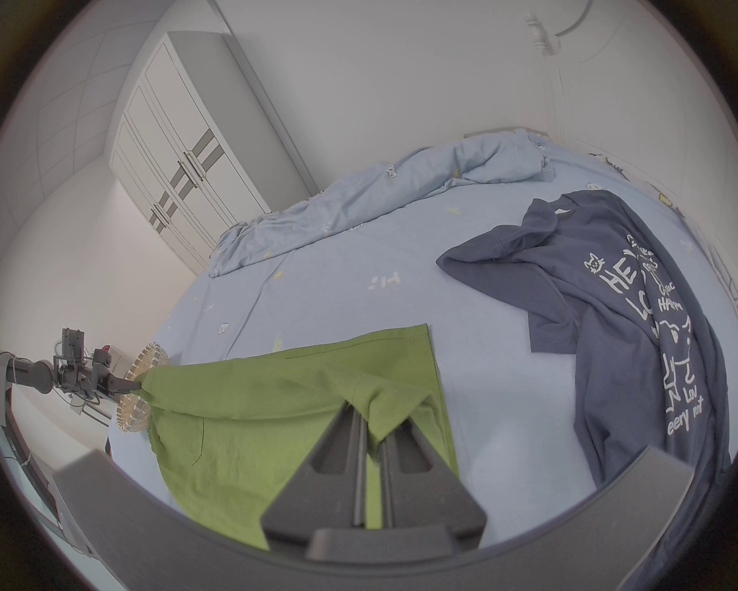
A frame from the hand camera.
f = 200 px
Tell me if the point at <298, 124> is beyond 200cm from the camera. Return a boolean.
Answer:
False
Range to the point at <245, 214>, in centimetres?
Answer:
About 115.6cm
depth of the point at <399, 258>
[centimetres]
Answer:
About 33.6cm
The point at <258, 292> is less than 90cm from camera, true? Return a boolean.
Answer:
True
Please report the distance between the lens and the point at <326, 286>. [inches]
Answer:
About 14.2in
